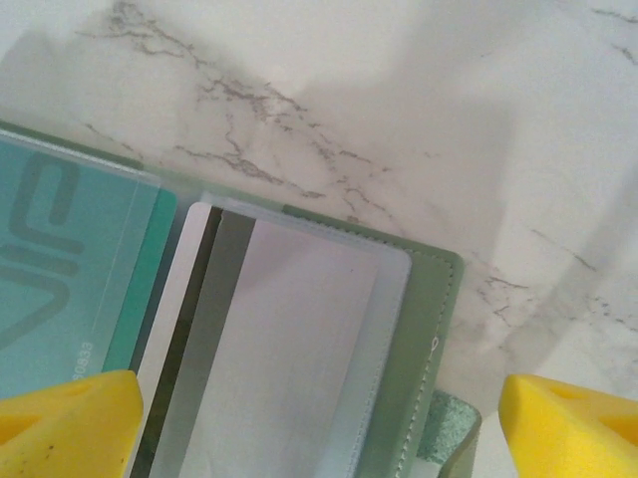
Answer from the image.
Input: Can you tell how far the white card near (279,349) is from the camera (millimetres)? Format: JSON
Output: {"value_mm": 110}
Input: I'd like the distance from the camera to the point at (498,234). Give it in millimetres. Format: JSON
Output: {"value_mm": 125}
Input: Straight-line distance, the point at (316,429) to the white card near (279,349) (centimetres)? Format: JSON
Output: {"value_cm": 2.5}
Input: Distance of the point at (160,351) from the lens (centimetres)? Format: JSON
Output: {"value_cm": 10.6}
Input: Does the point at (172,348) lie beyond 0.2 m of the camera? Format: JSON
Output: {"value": false}
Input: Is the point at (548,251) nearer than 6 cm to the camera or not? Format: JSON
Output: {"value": false}
